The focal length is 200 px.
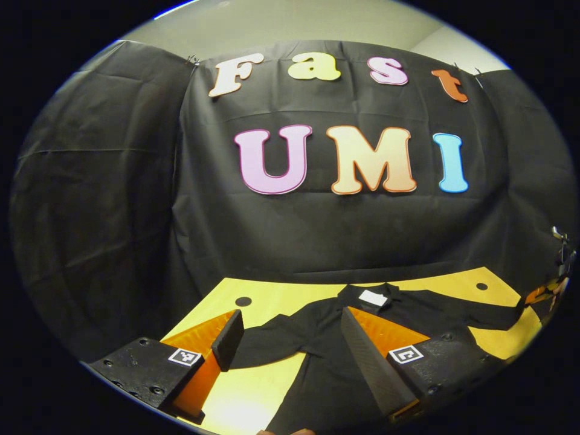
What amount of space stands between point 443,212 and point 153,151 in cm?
124.5

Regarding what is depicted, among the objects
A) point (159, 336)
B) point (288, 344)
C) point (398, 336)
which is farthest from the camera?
point (159, 336)

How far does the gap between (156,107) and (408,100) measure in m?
1.105

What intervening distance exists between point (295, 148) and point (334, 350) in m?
0.703

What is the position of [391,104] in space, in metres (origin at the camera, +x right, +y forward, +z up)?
(0.421, 0.582, 0.540)

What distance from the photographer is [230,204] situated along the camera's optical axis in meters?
0.753

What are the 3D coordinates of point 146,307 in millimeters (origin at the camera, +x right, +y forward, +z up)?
(-571, 516, -399)

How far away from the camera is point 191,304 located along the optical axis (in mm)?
806

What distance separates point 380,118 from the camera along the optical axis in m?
0.603

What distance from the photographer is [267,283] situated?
2.072ft

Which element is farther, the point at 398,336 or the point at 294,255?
the point at 294,255

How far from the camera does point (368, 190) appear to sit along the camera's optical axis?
655 mm

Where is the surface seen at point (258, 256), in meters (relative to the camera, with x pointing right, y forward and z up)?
(-0.131, 0.766, -0.182)

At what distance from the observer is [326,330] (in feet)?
1.142

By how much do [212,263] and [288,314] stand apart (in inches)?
20.26

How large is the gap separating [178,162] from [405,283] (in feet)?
3.622

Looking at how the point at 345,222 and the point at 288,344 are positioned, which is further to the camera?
the point at 345,222

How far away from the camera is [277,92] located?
0.649 m

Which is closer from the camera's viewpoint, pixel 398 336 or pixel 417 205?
pixel 398 336

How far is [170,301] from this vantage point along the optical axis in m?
0.674

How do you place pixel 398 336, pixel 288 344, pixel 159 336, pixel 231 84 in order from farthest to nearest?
pixel 231 84, pixel 159 336, pixel 288 344, pixel 398 336

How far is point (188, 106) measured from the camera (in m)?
0.726

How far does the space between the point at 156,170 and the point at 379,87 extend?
3.429ft
